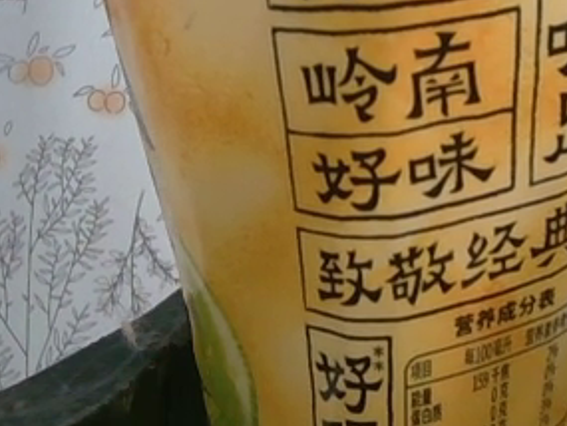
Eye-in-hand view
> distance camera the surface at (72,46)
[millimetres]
About 352 mm
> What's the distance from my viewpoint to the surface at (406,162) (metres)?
About 0.062 m
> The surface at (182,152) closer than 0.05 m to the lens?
Nope
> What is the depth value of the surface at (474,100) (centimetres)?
About 6.0 cm
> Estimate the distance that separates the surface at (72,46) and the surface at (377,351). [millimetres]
About 309 mm
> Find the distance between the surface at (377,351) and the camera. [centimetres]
About 7.2 cm
